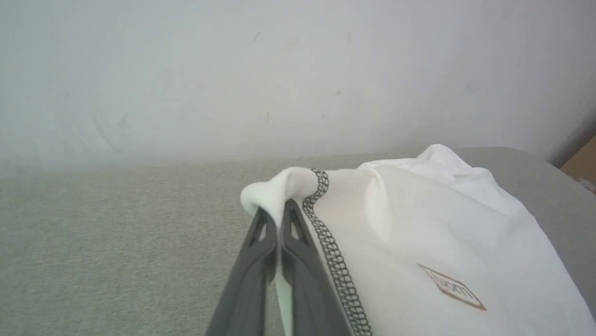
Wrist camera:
Operator: how far between the spot at pixel column 231, row 91 and the spot at pixel column 153, row 11
Report lengths in cm. A rough figure will do.
Robot: 15 cm.
Operator: how far between the spot at pixel column 207, row 187 and the spot at pixel column 73, row 303
Report lengths in cm. A rough figure will do.
Robot: 16 cm.
Operator: how far between the spot at pixel column 164, row 230 and the spot at pixel column 223, row 152
Report lengths in cm. A rough figure will do.
Robot: 27 cm.
Operator: Which is nearer to us in this shot, the spot at pixel column 207, row 187 or the spot at pixel column 223, row 152?
Robot: The spot at pixel column 207, row 187.
Operator: The spot at pixel column 73, row 303 — depth? Report lengths in cm. A rough figure will do.
Robot: 17 cm.
